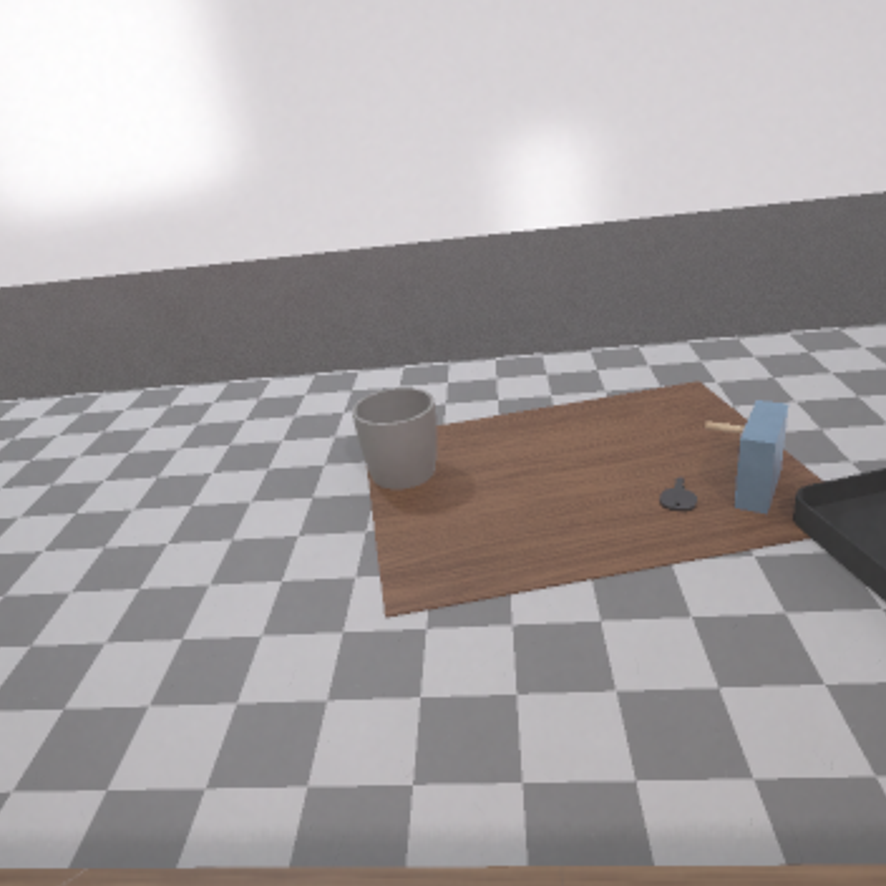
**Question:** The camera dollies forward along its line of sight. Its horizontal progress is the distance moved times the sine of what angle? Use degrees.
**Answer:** 61

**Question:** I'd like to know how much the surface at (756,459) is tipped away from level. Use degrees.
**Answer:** 90

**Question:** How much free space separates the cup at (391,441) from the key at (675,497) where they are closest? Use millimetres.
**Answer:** 197

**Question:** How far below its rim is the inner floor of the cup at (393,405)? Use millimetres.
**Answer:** 64

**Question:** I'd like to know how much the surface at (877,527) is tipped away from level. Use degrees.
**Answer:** 0

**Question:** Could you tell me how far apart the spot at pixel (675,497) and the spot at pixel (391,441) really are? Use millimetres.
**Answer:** 239

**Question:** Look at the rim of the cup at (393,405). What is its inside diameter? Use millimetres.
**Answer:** 68

